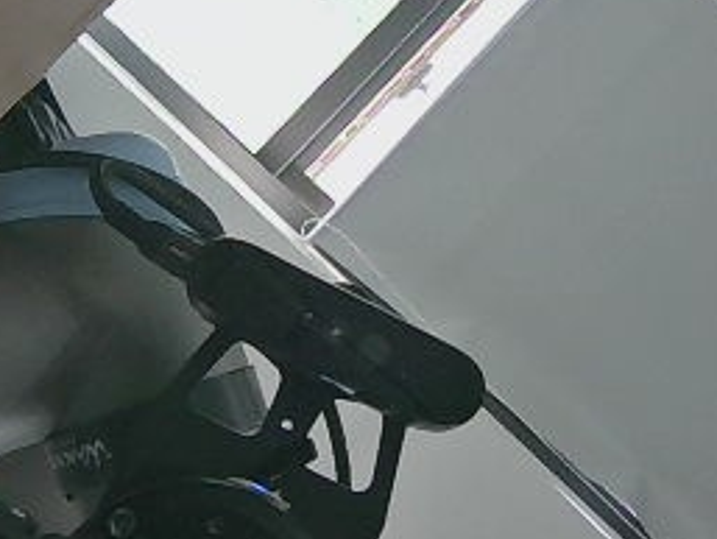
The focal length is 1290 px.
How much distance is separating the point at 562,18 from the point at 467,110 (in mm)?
267

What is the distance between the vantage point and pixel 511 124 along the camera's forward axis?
2633 millimetres

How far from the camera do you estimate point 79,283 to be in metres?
0.44

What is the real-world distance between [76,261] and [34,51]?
35.26 inches

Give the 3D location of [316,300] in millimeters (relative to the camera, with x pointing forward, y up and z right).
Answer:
(352, -8, -11)

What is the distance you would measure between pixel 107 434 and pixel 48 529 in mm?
55

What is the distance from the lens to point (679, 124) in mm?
2590

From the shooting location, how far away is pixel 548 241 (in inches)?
103.33

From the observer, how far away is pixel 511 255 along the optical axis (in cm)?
263.4

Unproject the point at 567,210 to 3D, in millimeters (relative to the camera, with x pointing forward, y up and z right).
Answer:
(2619, 119, 422)

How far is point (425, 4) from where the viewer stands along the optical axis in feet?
9.14

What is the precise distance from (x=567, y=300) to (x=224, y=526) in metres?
2.34

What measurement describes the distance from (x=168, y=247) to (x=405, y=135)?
232.0cm

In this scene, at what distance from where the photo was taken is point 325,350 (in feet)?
1.15

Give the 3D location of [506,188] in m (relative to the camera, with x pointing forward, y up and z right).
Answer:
(2.635, 0.165, 0.301)

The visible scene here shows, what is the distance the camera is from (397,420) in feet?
1.17

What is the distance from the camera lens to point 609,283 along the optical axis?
2.61 m

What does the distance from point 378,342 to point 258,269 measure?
3.8cm
